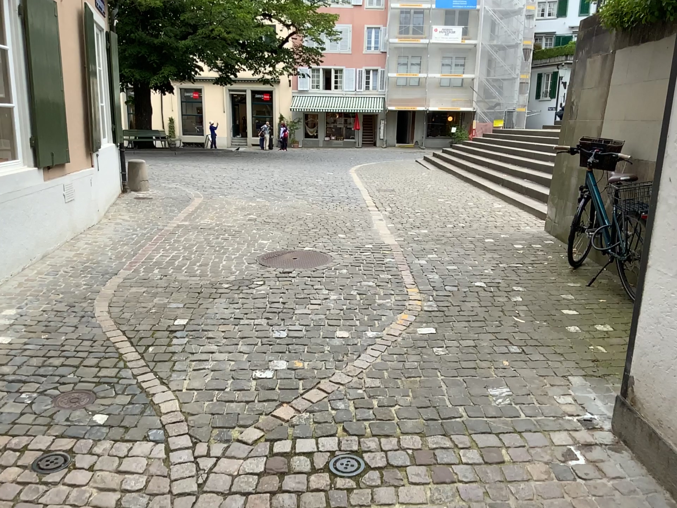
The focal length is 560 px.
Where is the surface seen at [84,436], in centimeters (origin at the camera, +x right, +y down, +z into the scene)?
(-108, 79, 245)

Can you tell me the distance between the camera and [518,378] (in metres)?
3.00

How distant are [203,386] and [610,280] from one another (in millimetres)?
3524

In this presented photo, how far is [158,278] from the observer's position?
4.67 meters

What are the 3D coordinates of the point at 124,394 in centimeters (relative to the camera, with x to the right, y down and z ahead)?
(-105, 70, 282)

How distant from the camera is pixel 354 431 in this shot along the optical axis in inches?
100

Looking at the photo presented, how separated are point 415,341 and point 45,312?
252 cm

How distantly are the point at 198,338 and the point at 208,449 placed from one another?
1208 millimetres

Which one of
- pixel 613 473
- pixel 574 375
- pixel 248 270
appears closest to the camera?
pixel 613 473

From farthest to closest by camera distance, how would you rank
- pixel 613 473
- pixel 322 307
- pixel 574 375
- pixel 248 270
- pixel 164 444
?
pixel 248 270, pixel 322 307, pixel 574 375, pixel 164 444, pixel 613 473

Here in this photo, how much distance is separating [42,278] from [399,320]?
9.63ft

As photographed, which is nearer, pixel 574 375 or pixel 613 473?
pixel 613 473

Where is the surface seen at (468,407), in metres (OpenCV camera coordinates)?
(0.65, 0.74, 2.71)

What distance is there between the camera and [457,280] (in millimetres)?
4785

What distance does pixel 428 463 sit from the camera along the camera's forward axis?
2.30m

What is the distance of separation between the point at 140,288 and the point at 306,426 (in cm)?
237

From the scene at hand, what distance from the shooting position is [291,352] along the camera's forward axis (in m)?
3.38

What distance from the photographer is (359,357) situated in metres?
3.32

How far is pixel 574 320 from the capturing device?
12.6 feet

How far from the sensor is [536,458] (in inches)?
91.0

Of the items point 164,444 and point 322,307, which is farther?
point 322,307

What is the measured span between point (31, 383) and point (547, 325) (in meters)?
3.10

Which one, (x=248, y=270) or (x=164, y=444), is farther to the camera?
(x=248, y=270)
